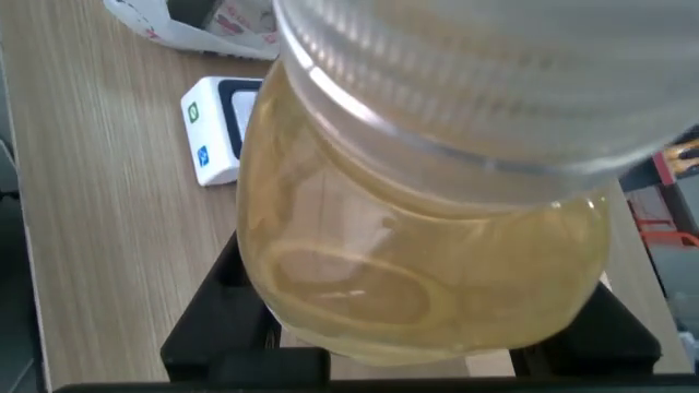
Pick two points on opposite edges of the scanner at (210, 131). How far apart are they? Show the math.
Actual size ≈ 10.0 cm
Opposite edges: (197, 181), (225, 77)
Size in the image = √((225 − 197)² + (181 − 77)²) = 108 px
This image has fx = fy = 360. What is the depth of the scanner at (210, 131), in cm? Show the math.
Depth = focal length × actual size ÷ size in the image = 360 × 10.0 ÷ 108 = 33.3 cm
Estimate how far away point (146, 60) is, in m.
0.338
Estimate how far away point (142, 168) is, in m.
0.312
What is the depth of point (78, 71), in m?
0.295
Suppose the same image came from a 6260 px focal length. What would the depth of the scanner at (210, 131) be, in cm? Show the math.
Depth = focal length × actual size ÷ size in the image = 6260 × 10.0 ÷ 108 = 579.6 cm
